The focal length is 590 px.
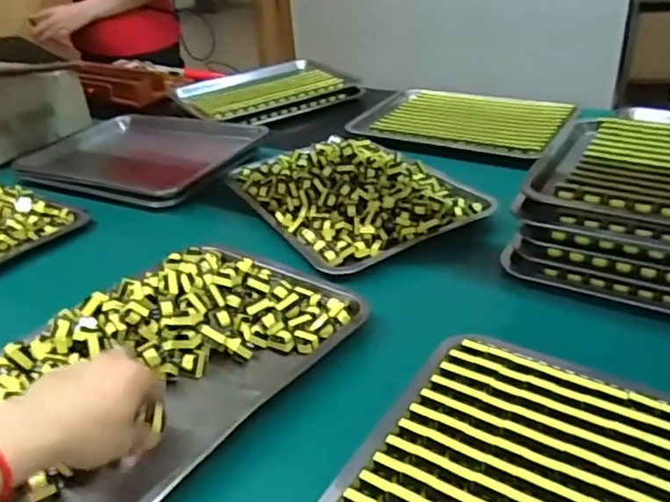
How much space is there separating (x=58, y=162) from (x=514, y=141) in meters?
0.837

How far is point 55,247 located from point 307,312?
45.7cm

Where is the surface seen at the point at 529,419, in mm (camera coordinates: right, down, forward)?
(161, 139, 486)

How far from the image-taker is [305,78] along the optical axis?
133.7cm

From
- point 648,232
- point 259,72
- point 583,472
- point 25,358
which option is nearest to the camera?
point 583,472

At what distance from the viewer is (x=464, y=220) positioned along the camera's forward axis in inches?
31.14

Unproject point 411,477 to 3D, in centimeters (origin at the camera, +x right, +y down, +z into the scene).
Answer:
(5.7, 16.9, 43.8)

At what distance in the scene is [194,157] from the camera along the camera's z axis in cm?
115.8

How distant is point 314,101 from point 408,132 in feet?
0.914

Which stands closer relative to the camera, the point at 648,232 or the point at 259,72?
the point at 648,232

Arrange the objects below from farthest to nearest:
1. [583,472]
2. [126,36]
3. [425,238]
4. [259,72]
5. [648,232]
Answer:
[126,36]
[259,72]
[425,238]
[648,232]
[583,472]

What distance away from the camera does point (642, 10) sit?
7.986 ft

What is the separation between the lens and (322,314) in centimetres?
62.1

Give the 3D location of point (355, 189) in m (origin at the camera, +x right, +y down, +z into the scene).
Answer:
(0.029, -0.084, 0.800)

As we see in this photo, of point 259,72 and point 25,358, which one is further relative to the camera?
point 259,72

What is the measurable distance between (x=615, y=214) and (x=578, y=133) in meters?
0.238

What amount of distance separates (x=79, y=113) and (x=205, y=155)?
310 millimetres

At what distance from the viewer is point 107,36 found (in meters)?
1.768

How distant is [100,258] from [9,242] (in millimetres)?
131

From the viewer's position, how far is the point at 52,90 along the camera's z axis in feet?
3.968

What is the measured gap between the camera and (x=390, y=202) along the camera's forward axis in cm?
78.7

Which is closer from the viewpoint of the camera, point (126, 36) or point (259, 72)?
point (259, 72)

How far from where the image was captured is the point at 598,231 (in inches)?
24.55
